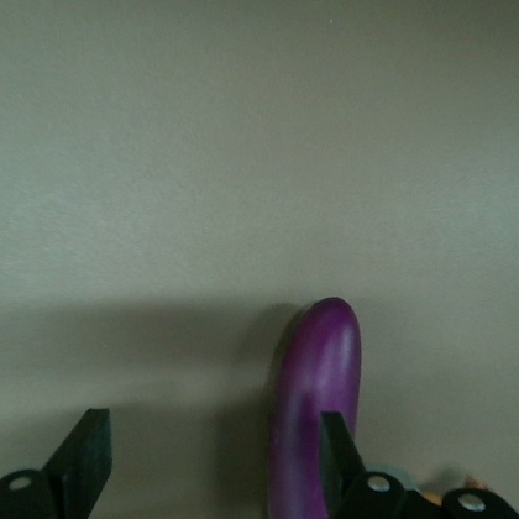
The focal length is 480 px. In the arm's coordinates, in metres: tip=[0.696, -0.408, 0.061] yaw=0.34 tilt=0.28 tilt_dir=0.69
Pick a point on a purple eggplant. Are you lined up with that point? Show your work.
Purple eggplant: at (315, 399)
Going straight down, the gripper lands at: (187, 380)
Error right in the image ≈ 0.051 m
Error up in the image ≈ -0.003 m
Image right, in the arm's axes = (cos(yaw), sin(yaw)) = (cos(0.34), sin(0.34)) = (0.943, 0.333)
Image up, in the arm's axes = (-sin(yaw), cos(yaw)) = (-0.333, 0.943)
Move = error right × image right + error up × image up = 0.051 × (0.943, 0.333) + (-0.003) × (-0.333, 0.943) = (0.049, 0.014) m
Goal = tip + move = (0.696, -0.408) + (0.049, 0.014) = (0.745, -0.394) m
Length of the move = √(0.049² + 0.014²) = 0.051 m
Lined up (within 0.02 m)? 0.051 ≥ 0.02, so no
